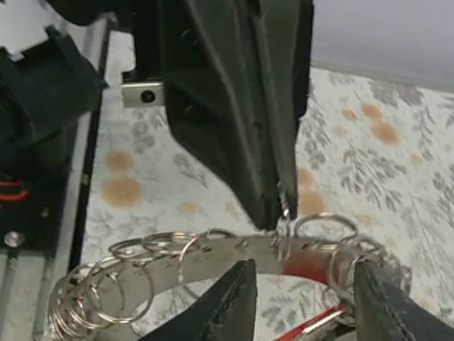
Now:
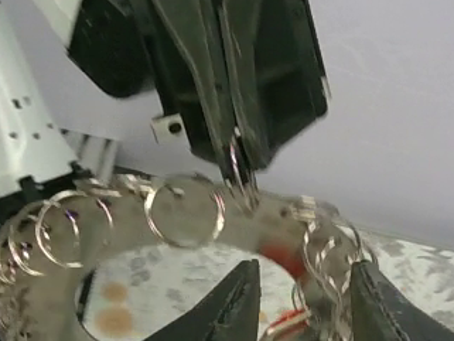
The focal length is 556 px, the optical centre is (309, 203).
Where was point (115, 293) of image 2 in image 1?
[119, 162]
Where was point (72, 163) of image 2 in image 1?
[49, 29]
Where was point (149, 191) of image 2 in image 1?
moved
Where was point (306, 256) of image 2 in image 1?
moved
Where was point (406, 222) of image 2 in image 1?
[427, 67]
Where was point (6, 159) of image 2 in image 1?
out of view
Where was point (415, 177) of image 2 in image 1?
[436, 17]
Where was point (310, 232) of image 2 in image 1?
moved
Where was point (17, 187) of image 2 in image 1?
out of view
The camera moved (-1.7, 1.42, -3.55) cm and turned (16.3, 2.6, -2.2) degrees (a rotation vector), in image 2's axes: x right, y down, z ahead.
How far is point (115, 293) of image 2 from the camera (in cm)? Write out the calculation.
In image 1: (119, 162)
Lens distortion: small
Corrected for the turn = (119, 162) rotated by (-16.3, -2.6, 2.2) degrees = (85, 315)
Parallax in x = 85 − 115 = -30 px
Pixels from centre = 85 − 309 = -224 px
Depth = (focal length × move right − pixels from centre × move ahead) / parallax = (556 × (-1.7) − (-224) × (-3.55)) / (-30) = (-945.2 − 795.2) / (-30) = -1740.4 / (-30) = 58.0 cm
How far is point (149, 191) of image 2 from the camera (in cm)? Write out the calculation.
In image 1: it moved, so can't triangulate
Estimated depth ≈ 15.9 cm
